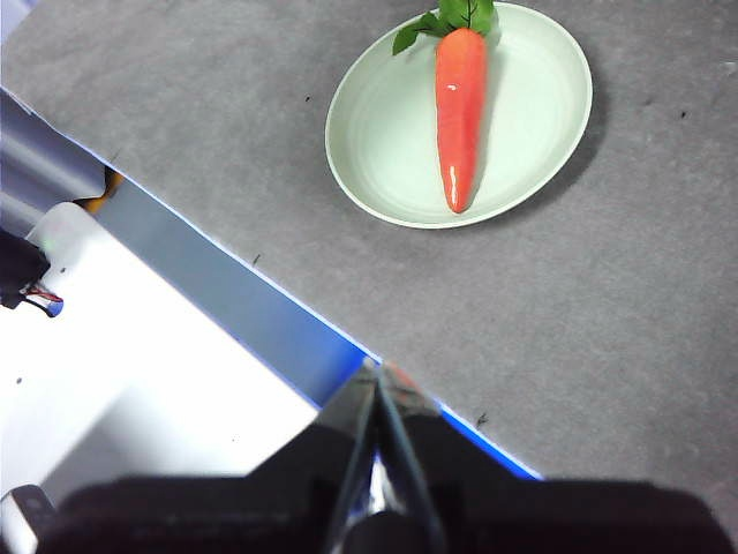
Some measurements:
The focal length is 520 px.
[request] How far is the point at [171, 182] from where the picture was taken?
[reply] 19.0 inches
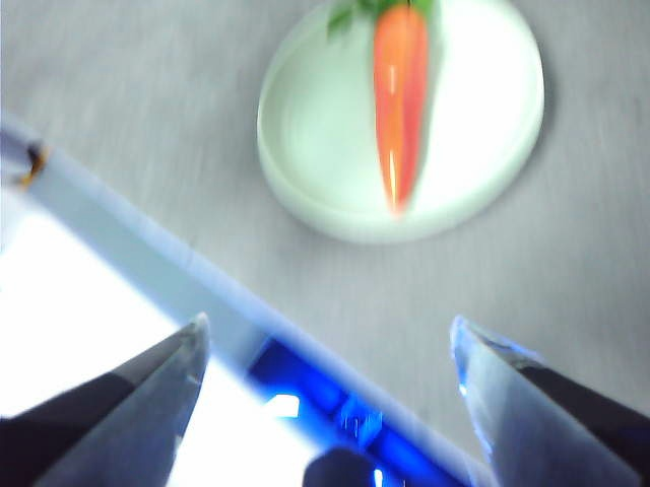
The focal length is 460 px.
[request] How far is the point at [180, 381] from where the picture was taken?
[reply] 4.3 inches
